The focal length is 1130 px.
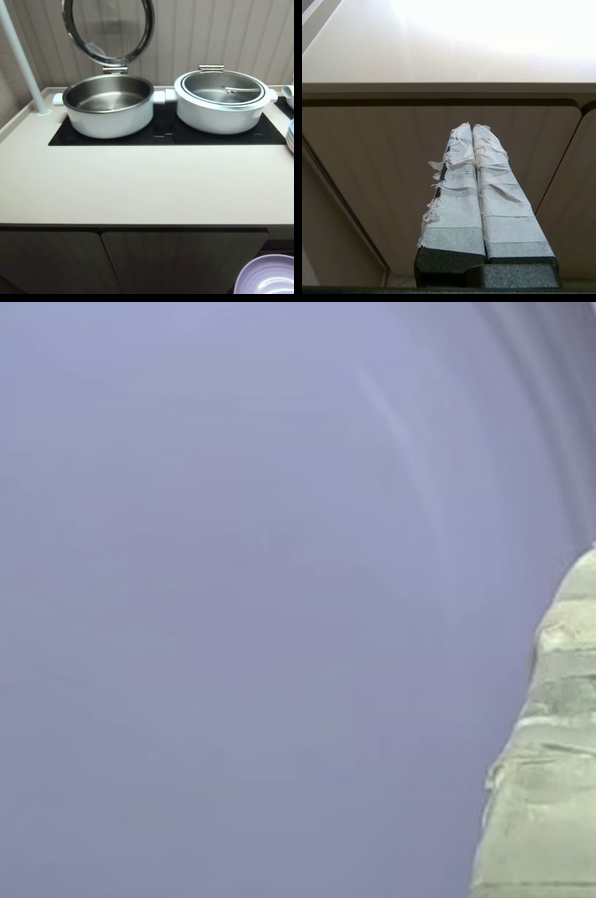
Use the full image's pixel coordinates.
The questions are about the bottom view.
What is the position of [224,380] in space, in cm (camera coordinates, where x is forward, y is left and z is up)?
(18.1, 1.0, 3.4)

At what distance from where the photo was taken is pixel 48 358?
0.200 m

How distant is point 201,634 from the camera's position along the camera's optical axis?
0.603 feet

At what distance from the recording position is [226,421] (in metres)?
0.181

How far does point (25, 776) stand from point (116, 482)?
0.051 metres

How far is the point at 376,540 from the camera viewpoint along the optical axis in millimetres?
165

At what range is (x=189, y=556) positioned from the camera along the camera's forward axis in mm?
185

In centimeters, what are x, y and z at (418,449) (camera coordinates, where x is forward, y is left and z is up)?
(15.9, -1.7, 2.1)

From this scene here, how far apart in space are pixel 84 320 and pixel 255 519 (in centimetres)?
4.6

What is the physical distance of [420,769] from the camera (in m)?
0.160

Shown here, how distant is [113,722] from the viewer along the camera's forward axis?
0.193 meters

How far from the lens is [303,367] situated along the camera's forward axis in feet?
0.564

